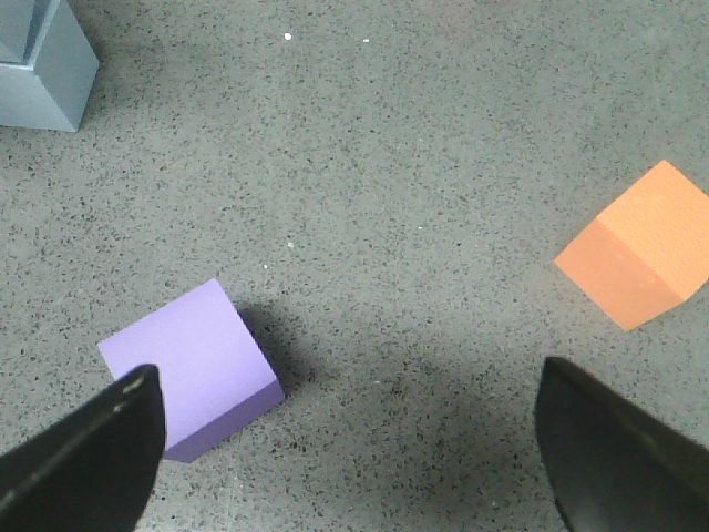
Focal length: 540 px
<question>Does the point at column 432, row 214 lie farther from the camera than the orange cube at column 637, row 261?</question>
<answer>yes</answer>
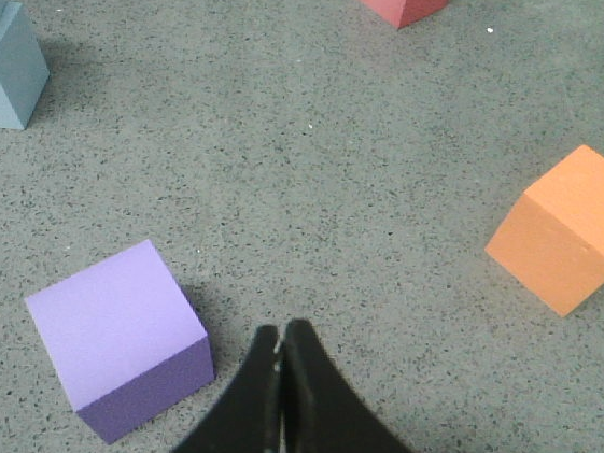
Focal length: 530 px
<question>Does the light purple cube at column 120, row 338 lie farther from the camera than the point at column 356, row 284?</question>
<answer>no</answer>
